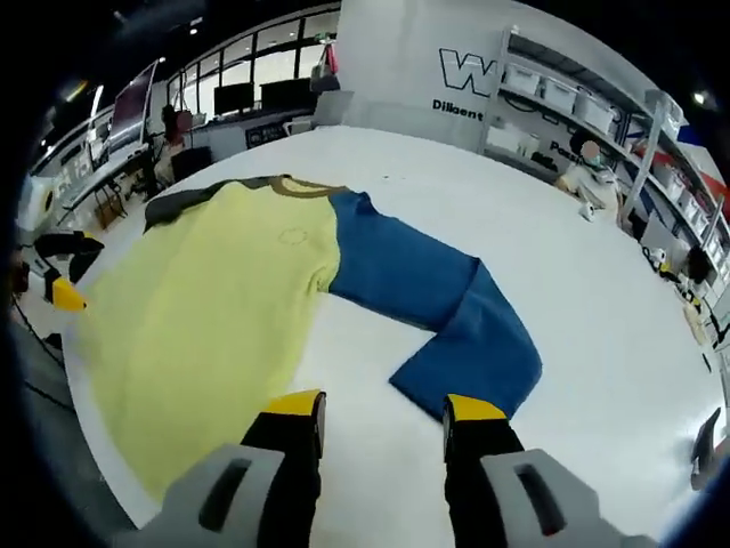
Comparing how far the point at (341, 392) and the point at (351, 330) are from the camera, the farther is the point at (351, 330).
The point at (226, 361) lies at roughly 14.4 cm from the camera.
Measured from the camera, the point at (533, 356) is 16.4 cm away.
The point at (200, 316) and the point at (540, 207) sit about 67.4 cm from each other.
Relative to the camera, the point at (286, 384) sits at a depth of 14.4 cm.
